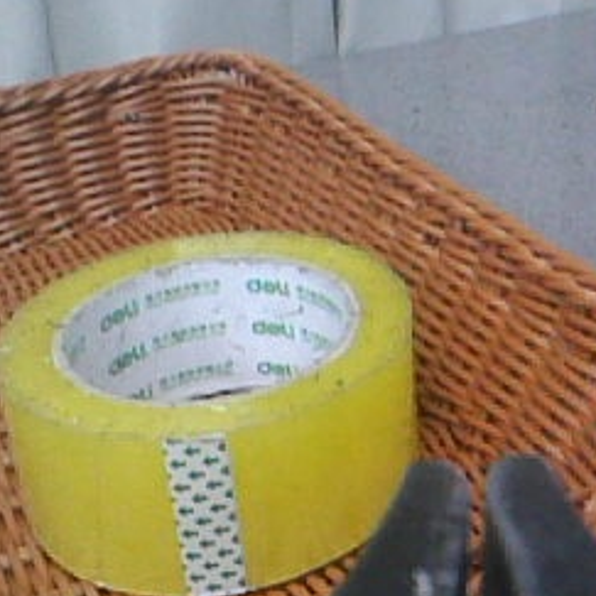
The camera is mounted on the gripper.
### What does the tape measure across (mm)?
Approximately 102 millimetres.

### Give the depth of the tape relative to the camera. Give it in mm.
It's about 280 millimetres away.

